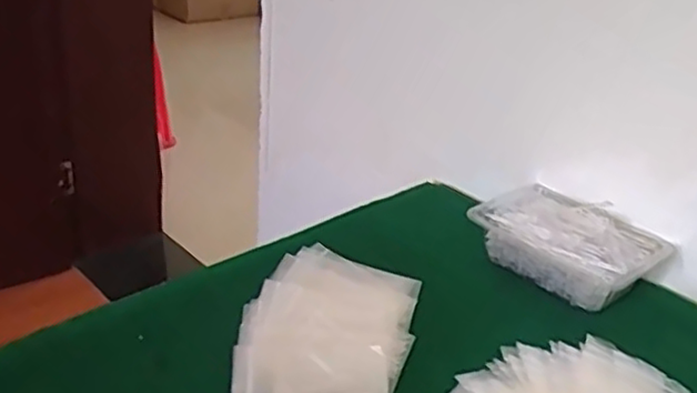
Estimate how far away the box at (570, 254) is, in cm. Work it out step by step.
Opposite edges: (480, 203), (632, 286)
Actual span ≈ 18.3 cm
Span in the image = √((632 - 480)² + (286 - 203)²) = 173 px
Focal length ≈ 740 px
Depth = focal length × actual span / span in the image = 740 × 18.3 / 173 = 78.3 cm
